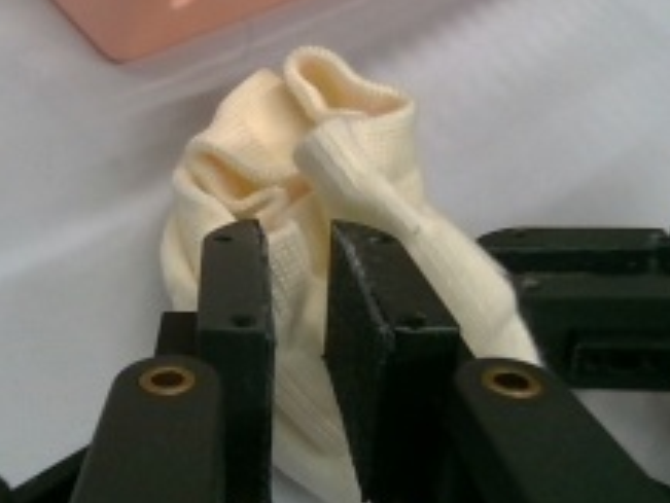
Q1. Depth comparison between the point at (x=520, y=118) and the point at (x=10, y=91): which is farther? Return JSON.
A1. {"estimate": "point at (x=520, y=118)"}

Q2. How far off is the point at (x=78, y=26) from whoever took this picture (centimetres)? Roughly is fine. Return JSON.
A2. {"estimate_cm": 15}

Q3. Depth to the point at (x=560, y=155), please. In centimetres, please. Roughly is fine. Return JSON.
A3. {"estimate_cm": 24}

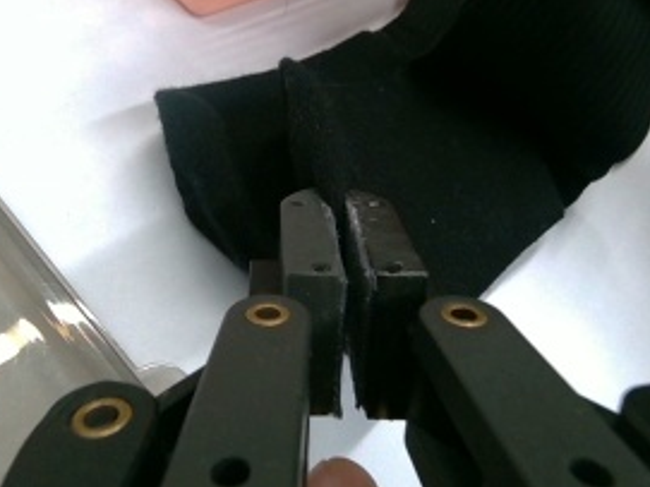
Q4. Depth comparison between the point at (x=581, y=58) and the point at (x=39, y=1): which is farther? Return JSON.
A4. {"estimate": "point at (x=581, y=58)"}

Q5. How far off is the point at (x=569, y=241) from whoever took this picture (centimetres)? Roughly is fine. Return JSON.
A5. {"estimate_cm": 21}

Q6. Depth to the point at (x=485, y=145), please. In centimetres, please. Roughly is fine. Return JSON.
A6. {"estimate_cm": 19}

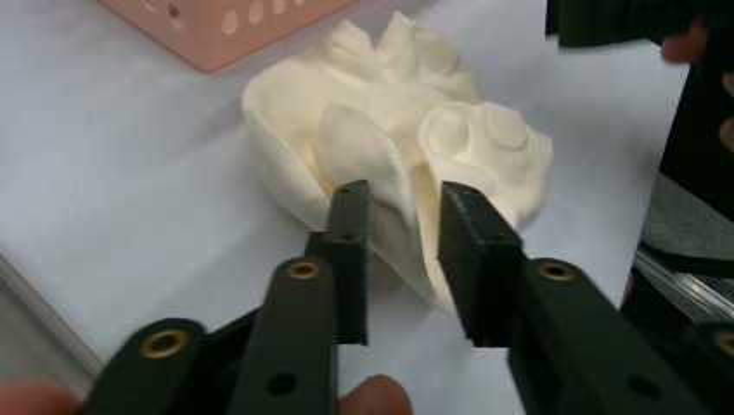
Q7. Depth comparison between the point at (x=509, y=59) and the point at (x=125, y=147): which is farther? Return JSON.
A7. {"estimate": "point at (x=509, y=59)"}

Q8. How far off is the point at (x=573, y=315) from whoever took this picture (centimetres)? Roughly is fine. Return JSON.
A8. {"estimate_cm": 6}

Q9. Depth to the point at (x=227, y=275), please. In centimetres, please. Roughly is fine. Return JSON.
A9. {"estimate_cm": 12}

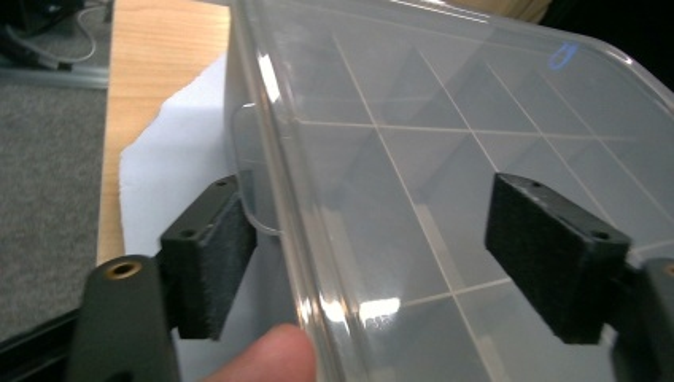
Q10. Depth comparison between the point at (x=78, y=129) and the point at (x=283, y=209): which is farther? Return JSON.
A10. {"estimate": "point at (x=78, y=129)"}

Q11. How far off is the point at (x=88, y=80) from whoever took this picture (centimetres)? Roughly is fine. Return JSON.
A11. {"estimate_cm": 102}

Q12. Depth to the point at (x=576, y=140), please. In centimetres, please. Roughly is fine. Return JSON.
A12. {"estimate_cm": 22}

